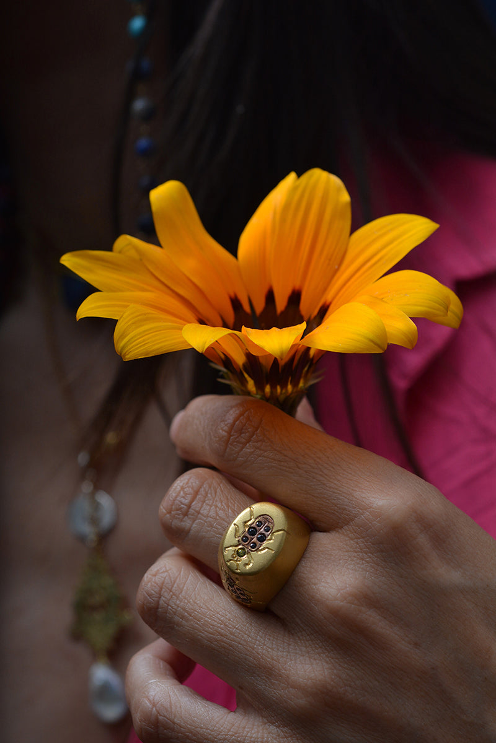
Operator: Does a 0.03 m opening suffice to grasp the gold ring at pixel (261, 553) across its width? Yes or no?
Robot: yes
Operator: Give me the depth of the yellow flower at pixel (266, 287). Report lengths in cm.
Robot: 16.8 cm
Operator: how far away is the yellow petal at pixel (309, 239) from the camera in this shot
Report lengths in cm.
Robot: 16.1 cm
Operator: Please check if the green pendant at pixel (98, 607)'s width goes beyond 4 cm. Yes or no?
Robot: no
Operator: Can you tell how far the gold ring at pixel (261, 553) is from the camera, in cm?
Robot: 15.1 cm
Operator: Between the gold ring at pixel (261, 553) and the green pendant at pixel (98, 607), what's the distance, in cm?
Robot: 16.2 cm
